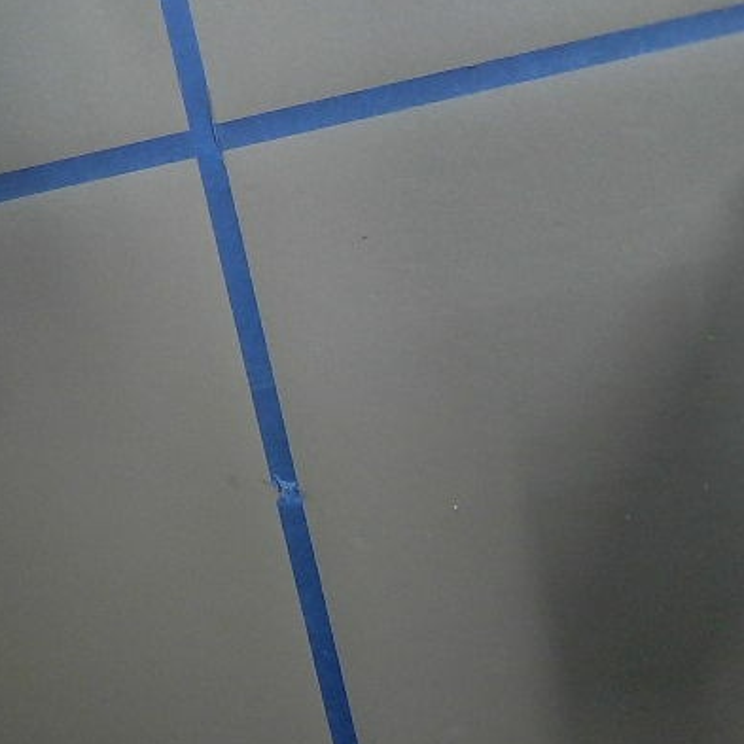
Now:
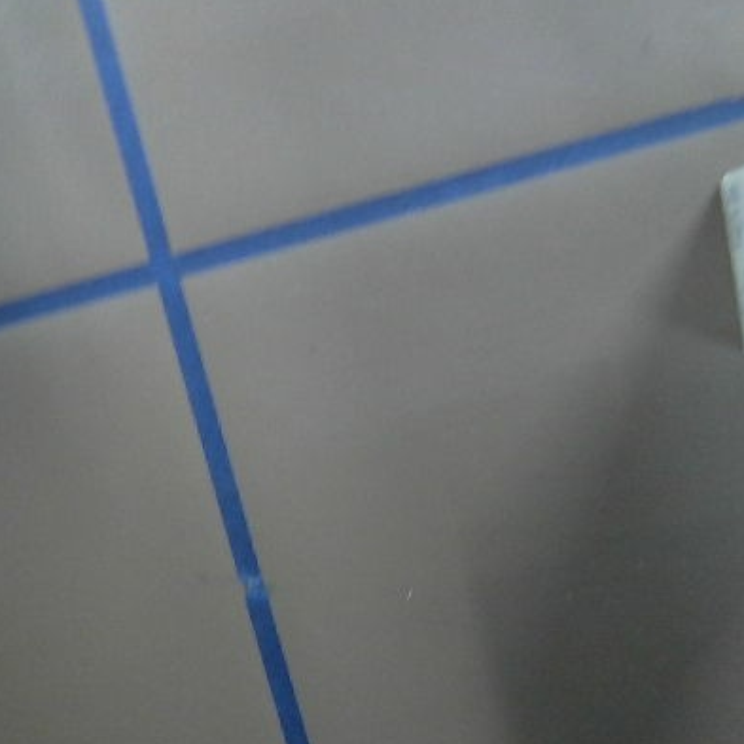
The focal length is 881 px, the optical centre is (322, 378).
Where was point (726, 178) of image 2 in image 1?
out of view
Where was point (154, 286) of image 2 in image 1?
[192, 157]
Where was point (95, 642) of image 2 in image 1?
[113, 545]
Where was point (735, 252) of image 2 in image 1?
out of view
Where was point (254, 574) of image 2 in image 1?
[289, 478]
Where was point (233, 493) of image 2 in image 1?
[270, 390]
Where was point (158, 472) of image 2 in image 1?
[188, 364]
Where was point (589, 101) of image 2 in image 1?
out of view
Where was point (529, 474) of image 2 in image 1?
[592, 384]
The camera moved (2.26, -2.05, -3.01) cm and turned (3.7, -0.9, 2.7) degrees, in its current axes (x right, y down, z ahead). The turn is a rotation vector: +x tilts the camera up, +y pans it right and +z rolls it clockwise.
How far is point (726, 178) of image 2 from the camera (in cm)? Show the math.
Match in image 1: out of view, so can't triangulate
Estimated depth: about 34.1 cm
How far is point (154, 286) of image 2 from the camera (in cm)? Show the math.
Match in image 1: (192, 157)
Lens distortion: small
With the camera's turn undone = (192, 157) rotated by (-3.7, 0.9, -2.7) degrees = (199, 223)
Parallax in y = 223 - 286 = -63 px
Pixels from centre = 223 - 378 = -155 px
Depth = (focal length * move down - pixels from centre * move ahead) / parallax = (881 * (-2.05) - (-155) * (-3.01)) / (-63) = (-1806.05 - 466.55) / (-63) = -2272.6 / (-63) = 36.1 cm
